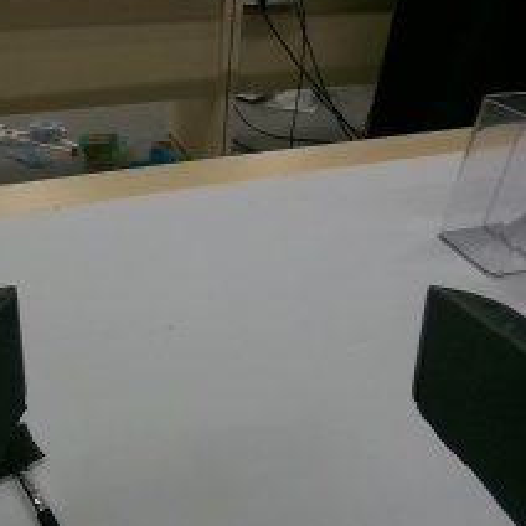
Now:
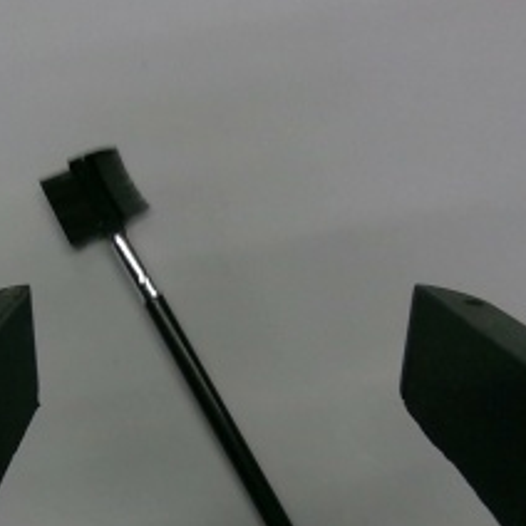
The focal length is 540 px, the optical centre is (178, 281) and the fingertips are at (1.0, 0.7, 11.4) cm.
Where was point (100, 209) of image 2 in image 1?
[11, 456]
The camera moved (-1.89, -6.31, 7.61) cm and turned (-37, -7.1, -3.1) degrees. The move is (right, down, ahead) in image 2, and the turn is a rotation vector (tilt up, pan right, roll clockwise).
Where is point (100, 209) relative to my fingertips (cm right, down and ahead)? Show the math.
In image 1: (11, 456)
Lens distortion: small
With the camera's turn undone = (11, 456) rotated by (37, 7.1, 3.1) degrees = (83, 87)
Disparity in y = 87 - 209 = -122 px
Pixels from centre = 87 - 281 = -194 px
Depth = (focal length * move down - pixels from centre * move ahead) / disparity = (540 * (-6.31) - (-194) * 7.61) / (-122) = (-3407.4 - (-1476.34)) / (-122) = -1931.06 / (-122) = 15.8 cm
Right of the camera = (x - centre x) * depth / focal length = (100 - 178) * 15.8 / 540 = -2.3 cm
Down from the camera = (y - centre y) * depth / focal length = (209 - 281) * 15.8 / 540 = -2.1 cm
Offset = (right, down, depth) - fingertips = (-2.3, -2.1, 15.8) - (1.0, 0.7, 11.4) = (-3.3, -2.8, 4.4) cm
Between the fingers? no
